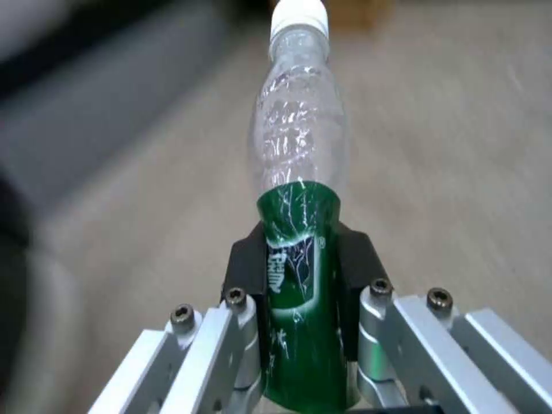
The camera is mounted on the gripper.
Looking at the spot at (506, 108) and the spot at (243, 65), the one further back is the spot at (243, 65).
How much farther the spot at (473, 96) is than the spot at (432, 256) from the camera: 0.239 meters.
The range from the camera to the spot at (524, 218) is 0.440 meters.
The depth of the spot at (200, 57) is 0.944 meters.
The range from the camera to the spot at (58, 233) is 0.573 meters.
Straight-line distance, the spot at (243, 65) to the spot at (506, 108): 0.730 meters.
